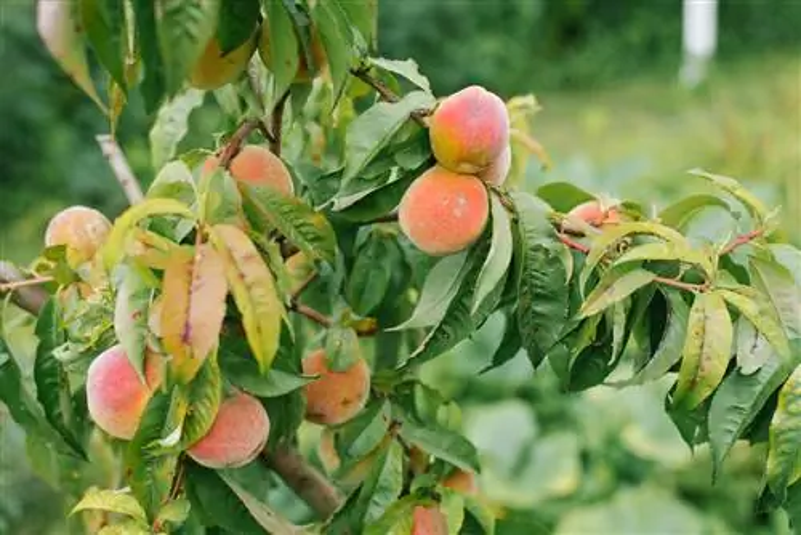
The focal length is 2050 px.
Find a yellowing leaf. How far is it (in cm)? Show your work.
Pixel: (250, 292)
Edges: (228, 225), (271, 362)
Span in the image = √((271 - 228)² + (362 - 225)²) = 144 px
Physical span ≈ 9.4 cm
Depth = focal length × physical span / span in the image = 2050 × 9.4 / 144 = 133.8 cm
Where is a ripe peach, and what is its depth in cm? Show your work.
Pixel: (257, 168)
Edges: (207, 157), (290, 176)
Span in the image = √((290 - 207)² + (176 - 157)²) = 85 px
Physical span ≈ 6.2 cm
Depth = focal length × physical span / span in the image = 2050 × 6.2 / 85 = 149.5 cm
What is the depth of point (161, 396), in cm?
143.7
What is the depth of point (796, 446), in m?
1.460
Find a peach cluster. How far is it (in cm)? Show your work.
Pixel: (458, 173)
Edges: (430, 253), (486, 90)
Span in the image = √((486 - 430)² + (253 - 90)²) = 172 px
Physical span ≈ 12.4 cm
Depth = focal length × physical span / span in the image = 2050 × 12.4 / 172 = 147.8 cm
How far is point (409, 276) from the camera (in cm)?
173.5
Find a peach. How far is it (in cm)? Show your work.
Pixel: (120, 391)
Edges: (111, 434), (124, 349)
Span in the image = √((124 - 111)² + (434 - 349)²) = 86 px
Physical span ≈ 6.2 cm
Depth = focal length × physical span / span in the image = 2050 × 6.2 / 86 = 147.8 cm
